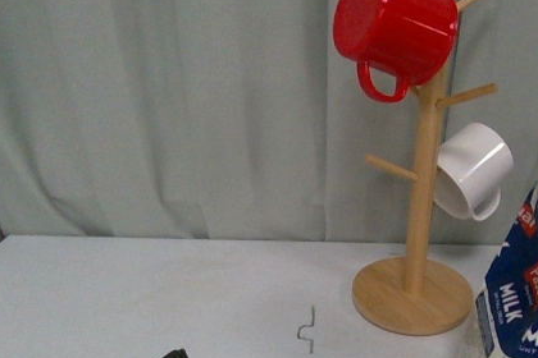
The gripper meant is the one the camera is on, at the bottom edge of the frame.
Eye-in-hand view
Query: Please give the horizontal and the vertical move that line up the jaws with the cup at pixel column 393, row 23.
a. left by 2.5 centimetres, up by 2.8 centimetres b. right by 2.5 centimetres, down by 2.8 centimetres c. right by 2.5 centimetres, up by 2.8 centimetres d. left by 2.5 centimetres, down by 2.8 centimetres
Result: c.
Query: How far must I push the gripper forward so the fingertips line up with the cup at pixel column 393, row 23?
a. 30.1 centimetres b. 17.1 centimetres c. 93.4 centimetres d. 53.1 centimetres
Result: a.
